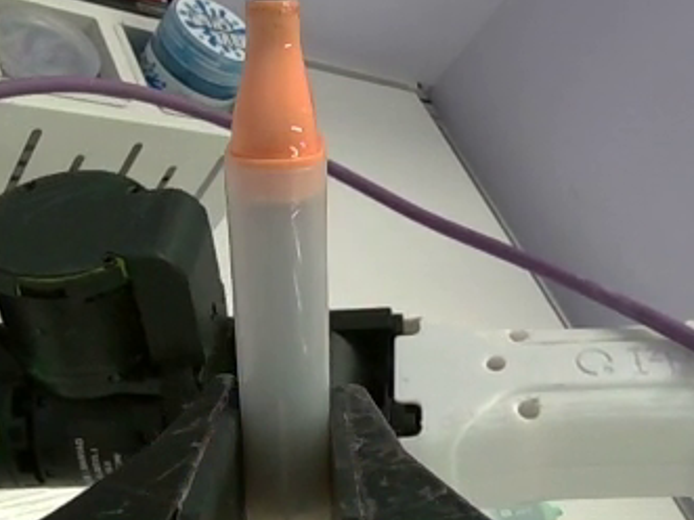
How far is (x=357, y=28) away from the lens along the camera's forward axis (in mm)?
964

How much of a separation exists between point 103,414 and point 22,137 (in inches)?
8.64

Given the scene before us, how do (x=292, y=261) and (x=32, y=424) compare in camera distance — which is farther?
(x=32, y=424)

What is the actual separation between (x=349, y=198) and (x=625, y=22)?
0.387 metres

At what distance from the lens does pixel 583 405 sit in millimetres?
275

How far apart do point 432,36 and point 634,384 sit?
817 mm

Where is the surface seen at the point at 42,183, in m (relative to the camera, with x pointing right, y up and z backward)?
(-0.099, 0.025, -0.266)

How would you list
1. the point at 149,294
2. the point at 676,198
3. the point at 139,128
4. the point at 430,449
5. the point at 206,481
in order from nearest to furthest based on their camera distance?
the point at 206,481, the point at 149,294, the point at 430,449, the point at 139,128, the point at 676,198

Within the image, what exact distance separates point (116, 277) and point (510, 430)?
5.44 inches

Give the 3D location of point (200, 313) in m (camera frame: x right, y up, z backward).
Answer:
(-0.046, -0.017, -0.253)

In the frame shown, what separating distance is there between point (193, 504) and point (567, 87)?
3.119 feet

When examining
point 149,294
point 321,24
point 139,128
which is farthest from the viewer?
point 321,24

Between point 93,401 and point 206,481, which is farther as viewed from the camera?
point 93,401

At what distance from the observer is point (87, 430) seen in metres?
0.276

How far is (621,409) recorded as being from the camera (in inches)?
10.77

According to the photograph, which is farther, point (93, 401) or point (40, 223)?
point (93, 401)

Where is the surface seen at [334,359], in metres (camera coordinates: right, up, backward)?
(-0.005, -0.036, -0.294)

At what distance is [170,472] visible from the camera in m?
0.097

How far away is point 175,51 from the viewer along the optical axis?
0.492 meters

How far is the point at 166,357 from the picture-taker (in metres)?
0.256

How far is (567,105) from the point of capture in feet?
3.182

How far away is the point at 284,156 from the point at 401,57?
0.962 m

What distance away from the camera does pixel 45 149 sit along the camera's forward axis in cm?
45.0
